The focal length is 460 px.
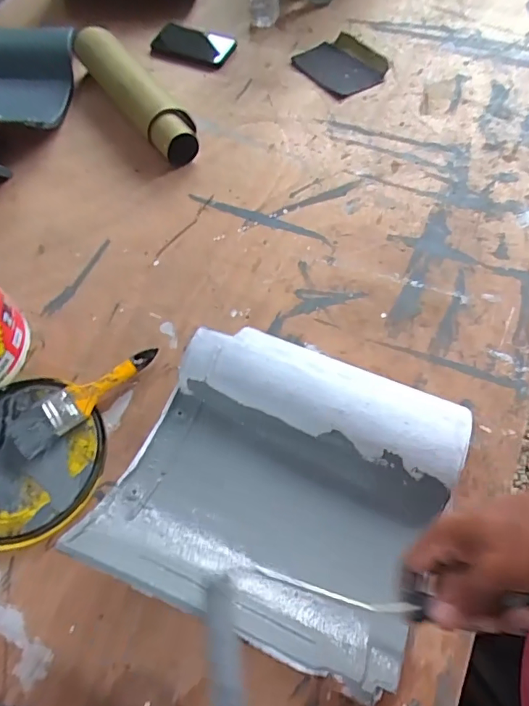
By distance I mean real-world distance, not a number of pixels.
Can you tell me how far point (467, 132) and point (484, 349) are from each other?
0.41 meters

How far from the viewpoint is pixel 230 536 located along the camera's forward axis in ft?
1.60

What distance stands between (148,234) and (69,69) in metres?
0.41

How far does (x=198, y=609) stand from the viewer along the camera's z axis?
1.298 feet

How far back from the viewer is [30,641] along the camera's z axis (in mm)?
461

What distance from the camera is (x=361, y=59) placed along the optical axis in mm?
852

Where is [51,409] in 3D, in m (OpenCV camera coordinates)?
(-0.249, 0.066, 0.543)

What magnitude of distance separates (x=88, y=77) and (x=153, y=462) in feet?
2.47

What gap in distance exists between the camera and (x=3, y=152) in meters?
0.75

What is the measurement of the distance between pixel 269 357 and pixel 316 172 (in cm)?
37.6

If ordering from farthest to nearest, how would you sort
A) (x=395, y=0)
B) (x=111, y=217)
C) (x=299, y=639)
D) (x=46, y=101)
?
(x=395, y=0) → (x=46, y=101) → (x=111, y=217) → (x=299, y=639)

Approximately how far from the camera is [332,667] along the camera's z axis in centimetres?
38.6

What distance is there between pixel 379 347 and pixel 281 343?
0.431 feet

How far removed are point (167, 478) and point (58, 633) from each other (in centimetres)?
17.9

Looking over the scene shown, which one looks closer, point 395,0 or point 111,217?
point 111,217

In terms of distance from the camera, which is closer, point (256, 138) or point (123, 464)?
point (123, 464)

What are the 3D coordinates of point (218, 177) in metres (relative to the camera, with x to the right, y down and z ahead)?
(-0.075, -0.284, 0.753)

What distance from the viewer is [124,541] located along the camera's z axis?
0.44m

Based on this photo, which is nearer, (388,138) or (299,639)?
(299,639)

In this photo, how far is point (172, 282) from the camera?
66.0 cm

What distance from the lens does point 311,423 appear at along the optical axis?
0.50 meters

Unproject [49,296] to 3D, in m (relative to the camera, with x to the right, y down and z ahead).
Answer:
(-0.303, -0.079, 0.654)

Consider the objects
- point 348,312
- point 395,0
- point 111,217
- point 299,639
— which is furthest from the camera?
point 395,0
